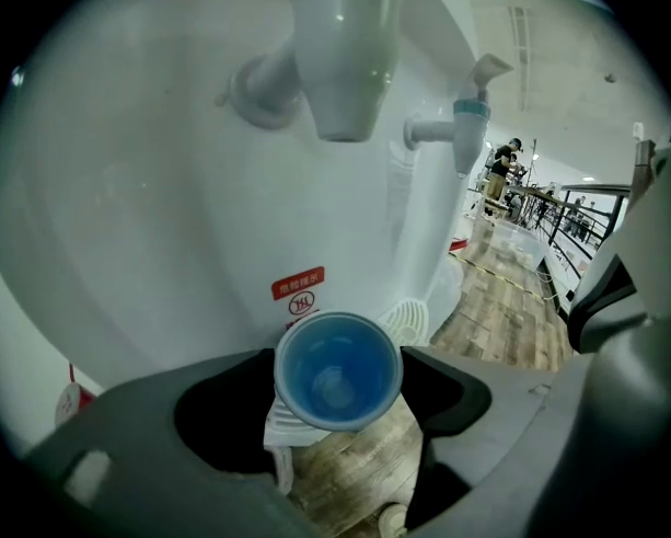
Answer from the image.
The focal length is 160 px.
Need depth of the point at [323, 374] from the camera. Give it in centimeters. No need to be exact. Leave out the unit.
9

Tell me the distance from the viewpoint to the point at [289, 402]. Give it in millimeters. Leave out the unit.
63

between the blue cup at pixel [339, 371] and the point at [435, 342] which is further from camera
point at [435, 342]

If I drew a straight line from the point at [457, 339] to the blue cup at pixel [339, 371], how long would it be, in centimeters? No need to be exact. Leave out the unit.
85

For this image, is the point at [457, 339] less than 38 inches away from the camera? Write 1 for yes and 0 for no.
1

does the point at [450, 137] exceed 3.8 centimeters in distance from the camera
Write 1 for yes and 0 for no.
1

